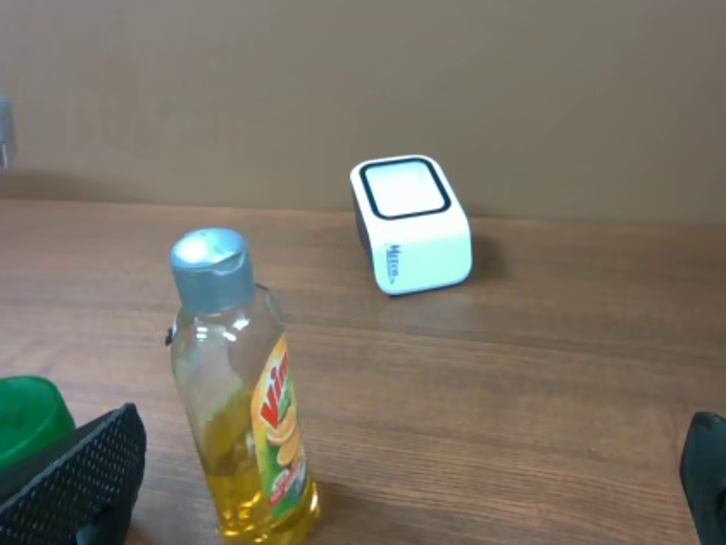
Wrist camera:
Operator: If a perception system reported the bottle near (230, 349)'s side relative to the gripper in the camera view without error, which side would it report, left or right? Answer in JSON.
Robot: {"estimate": "left"}
Operator: If this photo were converted to a disparity image with closer points shown lighter, which would be darker, the white barcode scanner or the bottle near (230, 349)? Answer in JSON.
Robot: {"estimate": "the white barcode scanner"}
Operator: If both were identical tools, which would look larger to this wrist camera, the white barcode scanner or the bottle near (230, 349)? Answer in JSON.
Robot: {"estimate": "the bottle"}
Operator: Of the white barcode scanner or the bottle near (230, 349), which one would someone be wrong to call the one on the right in this photo? Answer in JSON.
Robot: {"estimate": "the bottle"}
Operator: Suppose you tipped the photo onto its side so its top edge faced right. Which of the white barcode scanner or the bottle near (230, 349) would sit nearer the left edge? Answer in JSON.
Robot: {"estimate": "the bottle"}
